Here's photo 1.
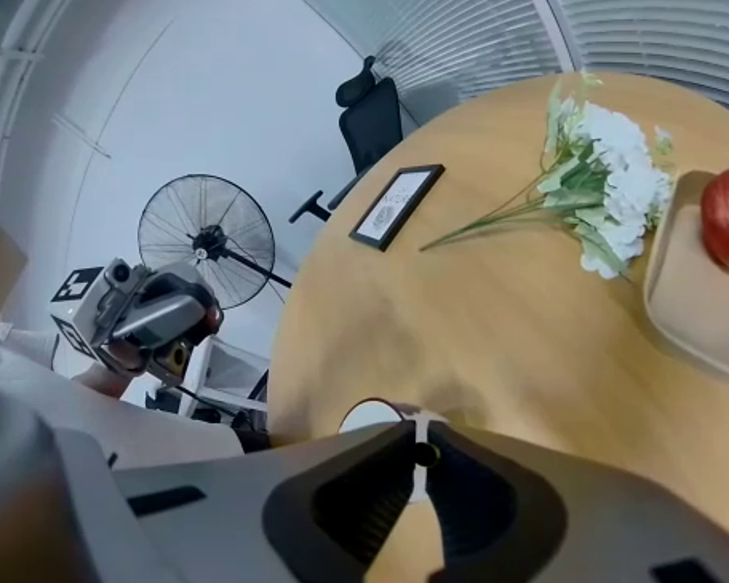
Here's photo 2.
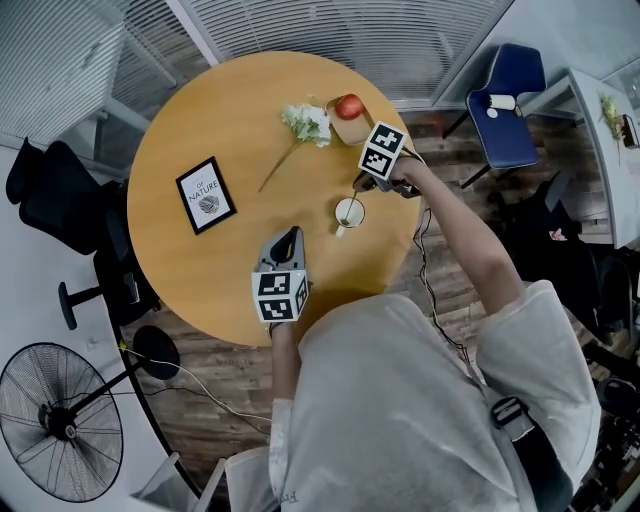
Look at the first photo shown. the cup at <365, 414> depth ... 16.5 centimeters
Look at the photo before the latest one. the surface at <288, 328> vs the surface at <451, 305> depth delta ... 32.6 centimeters
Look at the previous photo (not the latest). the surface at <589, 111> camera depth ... 11.0 centimeters
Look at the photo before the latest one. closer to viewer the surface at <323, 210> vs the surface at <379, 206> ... The surface at <379, 206>
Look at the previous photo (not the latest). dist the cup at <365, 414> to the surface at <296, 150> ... 160.5 centimeters
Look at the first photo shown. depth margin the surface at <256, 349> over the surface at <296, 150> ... 87.5 centimeters
